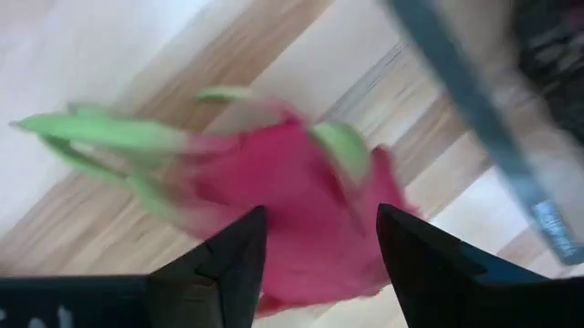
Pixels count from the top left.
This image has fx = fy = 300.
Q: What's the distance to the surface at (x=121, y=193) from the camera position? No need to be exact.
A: 18 centimetres
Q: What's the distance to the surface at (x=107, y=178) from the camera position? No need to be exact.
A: 17 centimetres
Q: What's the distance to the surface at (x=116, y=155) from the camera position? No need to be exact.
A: 17 centimetres
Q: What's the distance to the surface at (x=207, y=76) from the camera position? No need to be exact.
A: 17 centimetres
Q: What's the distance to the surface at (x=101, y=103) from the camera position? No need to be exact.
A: 16 centimetres
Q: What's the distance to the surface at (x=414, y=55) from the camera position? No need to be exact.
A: 19 centimetres
